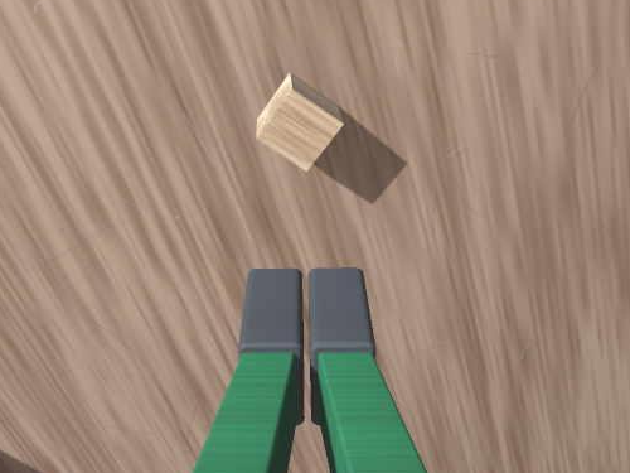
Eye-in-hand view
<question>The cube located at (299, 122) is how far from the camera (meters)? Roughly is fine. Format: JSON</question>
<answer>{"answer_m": 0.21}</answer>
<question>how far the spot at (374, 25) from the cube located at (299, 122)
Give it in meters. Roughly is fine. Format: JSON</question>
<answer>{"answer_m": 0.05}</answer>
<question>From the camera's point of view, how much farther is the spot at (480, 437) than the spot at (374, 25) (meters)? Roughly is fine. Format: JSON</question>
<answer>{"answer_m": 0.11}</answer>
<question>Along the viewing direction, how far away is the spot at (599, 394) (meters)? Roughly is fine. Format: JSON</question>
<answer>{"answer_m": 0.31}</answer>
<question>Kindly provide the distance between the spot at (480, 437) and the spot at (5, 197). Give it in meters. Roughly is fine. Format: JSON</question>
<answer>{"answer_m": 0.26}</answer>
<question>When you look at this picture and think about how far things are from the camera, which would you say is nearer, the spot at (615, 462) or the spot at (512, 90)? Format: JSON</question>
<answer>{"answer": "spot at (512, 90)"}</answer>
